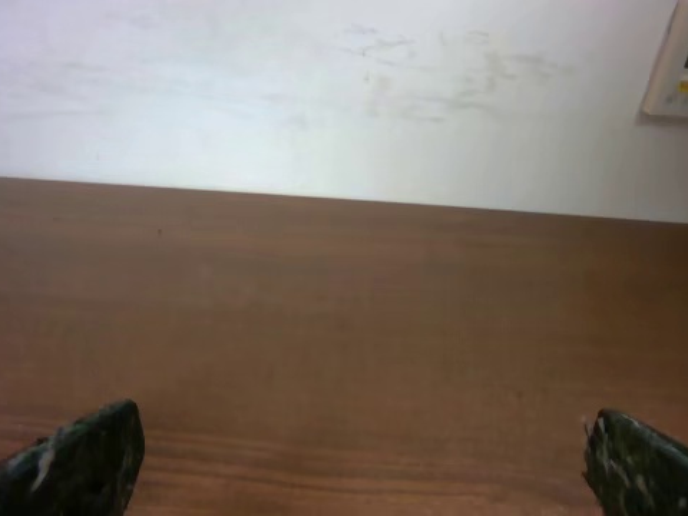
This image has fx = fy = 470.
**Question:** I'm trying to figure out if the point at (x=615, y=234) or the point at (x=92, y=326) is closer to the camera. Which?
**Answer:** The point at (x=92, y=326).

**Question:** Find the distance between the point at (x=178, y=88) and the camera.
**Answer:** 57.2 cm.

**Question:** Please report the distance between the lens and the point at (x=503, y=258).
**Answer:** 50.4 cm.

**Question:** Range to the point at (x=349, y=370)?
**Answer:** 34.8 cm.

